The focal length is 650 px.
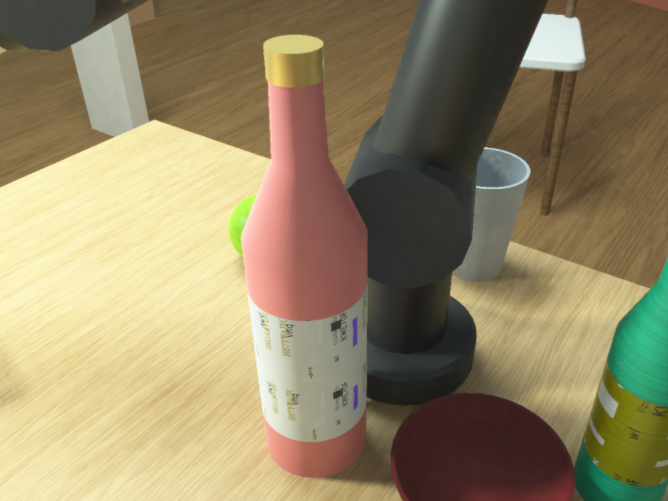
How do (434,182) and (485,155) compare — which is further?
(485,155)

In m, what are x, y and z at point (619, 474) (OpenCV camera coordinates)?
(0.184, 0.145, 0.412)

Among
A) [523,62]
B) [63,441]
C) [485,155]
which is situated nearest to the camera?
[63,441]

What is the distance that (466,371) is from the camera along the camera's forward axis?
53.3 centimetres

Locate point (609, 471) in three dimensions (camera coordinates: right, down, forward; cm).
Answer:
(18.0, 14.4, 41.6)

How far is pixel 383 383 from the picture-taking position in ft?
1.671

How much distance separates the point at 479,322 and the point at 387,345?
0.407 ft

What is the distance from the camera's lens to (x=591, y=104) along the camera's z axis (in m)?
2.527

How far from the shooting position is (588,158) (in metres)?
2.157

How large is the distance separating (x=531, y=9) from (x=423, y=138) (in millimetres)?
98

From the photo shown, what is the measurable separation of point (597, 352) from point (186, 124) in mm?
2091

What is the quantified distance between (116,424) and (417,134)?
1.058ft

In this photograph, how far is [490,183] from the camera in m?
0.657

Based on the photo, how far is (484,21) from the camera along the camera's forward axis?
36.3cm

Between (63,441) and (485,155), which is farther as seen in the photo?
(485,155)

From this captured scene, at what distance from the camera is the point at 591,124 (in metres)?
2.376

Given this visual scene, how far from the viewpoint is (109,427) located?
0.516 m

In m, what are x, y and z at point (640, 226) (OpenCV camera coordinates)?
(0.874, -0.069, 1.816)

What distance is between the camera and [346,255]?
1.219 feet

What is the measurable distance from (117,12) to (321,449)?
338mm

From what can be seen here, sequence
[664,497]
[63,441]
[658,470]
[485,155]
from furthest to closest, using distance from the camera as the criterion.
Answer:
1. [485,155]
2. [63,441]
3. [664,497]
4. [658,470]

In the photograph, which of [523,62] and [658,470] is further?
[523,62]

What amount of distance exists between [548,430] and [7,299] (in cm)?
51.2
